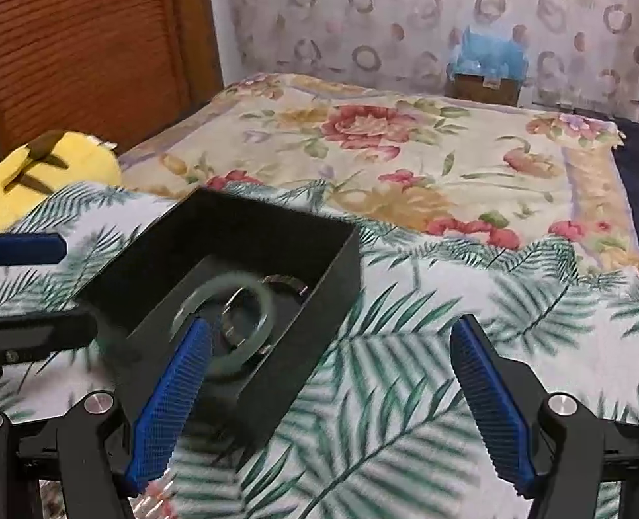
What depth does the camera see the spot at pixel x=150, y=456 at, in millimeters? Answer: approx. 73 mm
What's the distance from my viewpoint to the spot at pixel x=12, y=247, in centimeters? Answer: approx. 17.3 cm
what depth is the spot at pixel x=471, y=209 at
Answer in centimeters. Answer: approx. 78.4 cm
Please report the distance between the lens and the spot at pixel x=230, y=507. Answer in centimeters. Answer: approx. 17.4 cm
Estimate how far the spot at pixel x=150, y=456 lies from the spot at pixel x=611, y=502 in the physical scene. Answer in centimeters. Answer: approx. 21.3 cm
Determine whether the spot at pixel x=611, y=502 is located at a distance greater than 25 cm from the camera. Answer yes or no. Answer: no
